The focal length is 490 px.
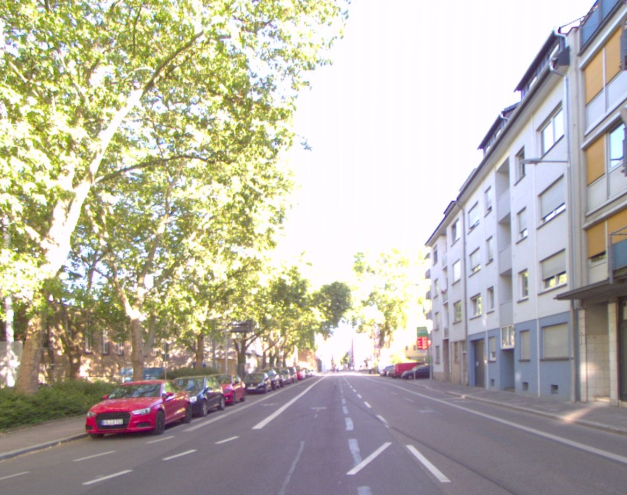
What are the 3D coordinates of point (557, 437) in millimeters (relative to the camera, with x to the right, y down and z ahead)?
(5571, 4267, 10274)

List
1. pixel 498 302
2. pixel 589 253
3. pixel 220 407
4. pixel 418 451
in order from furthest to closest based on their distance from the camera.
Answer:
pixel 498 302, pixel 220 407, pixel 589 253, pixel 418 451

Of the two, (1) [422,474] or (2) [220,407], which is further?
(2) [220,407]

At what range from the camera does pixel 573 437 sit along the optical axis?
10.2 meters

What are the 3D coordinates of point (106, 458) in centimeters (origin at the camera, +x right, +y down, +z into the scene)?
(-426, 430, 942)

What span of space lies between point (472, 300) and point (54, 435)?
2571cm

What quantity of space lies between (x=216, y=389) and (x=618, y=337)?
552 inches

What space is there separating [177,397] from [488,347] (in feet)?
64.0

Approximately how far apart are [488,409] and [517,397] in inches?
158

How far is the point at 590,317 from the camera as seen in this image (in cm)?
1640

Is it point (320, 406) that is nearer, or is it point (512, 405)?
point (512, 405)

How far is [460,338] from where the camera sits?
33915 millimetres

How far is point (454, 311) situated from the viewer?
35.9 metres

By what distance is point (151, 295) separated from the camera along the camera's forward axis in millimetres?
26633

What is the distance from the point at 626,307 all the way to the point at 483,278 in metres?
14.6

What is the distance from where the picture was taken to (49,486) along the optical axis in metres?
7.08

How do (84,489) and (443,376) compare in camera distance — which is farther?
(443,376)

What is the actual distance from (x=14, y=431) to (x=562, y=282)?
19247mm

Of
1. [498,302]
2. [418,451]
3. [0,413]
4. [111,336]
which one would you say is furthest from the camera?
[111,336]

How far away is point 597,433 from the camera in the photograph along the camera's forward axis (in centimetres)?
1102

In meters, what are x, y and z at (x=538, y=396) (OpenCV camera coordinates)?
(9.72, 6.37, 19.85)

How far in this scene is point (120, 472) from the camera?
7.90 m

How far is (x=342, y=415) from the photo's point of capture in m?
15.9
